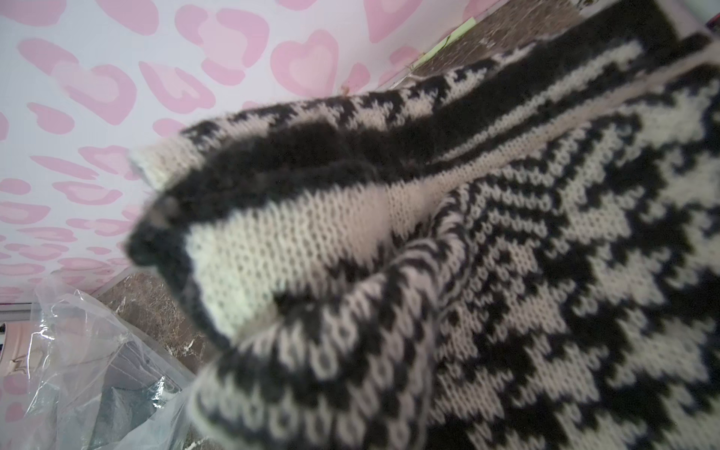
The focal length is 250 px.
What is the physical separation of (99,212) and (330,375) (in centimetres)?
53.2

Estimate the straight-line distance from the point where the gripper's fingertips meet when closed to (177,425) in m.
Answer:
0.411

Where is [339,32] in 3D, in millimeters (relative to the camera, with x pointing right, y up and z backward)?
(-17, 178, -249)

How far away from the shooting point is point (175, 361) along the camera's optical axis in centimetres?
37.8

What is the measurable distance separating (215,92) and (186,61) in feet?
0.120

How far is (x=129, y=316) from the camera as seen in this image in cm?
48.3

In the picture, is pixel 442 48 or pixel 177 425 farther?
pixel 177 425

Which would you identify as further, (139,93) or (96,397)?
(96,397)

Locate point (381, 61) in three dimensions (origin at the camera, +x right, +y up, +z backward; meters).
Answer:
(0.028, 0.173, -0.285)

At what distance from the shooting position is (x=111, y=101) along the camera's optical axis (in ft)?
0.840

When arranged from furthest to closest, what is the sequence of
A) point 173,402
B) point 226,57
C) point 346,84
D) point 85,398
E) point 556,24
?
point 85,398 > point 173,402 > point 346,84 > point 226,57 > point 556,24

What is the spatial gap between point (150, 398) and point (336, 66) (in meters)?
0.521

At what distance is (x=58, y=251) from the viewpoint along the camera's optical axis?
46.1 centimetres

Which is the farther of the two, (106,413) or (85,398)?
(85,398)

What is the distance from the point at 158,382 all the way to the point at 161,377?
0.012 metres

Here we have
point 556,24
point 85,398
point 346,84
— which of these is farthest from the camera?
point 85,398

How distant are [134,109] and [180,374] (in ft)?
1.070

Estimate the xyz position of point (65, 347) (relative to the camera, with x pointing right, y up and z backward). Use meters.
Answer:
(-0.595, -0.231, -0.513)

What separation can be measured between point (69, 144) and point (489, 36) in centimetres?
46.1

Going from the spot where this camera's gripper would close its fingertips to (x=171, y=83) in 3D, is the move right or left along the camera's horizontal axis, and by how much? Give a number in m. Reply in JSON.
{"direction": "left", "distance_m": 0.188}

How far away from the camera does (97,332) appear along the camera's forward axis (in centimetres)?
51.4

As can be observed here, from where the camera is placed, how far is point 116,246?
492 mm

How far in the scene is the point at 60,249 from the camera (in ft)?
1.494

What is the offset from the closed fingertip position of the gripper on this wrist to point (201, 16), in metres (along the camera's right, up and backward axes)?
(-0.132, 0.217, -0.119)

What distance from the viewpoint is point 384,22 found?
25.1cm

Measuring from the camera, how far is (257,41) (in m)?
0.240

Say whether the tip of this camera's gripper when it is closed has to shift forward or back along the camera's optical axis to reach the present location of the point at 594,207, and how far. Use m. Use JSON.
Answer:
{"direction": "back", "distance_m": 0.023}
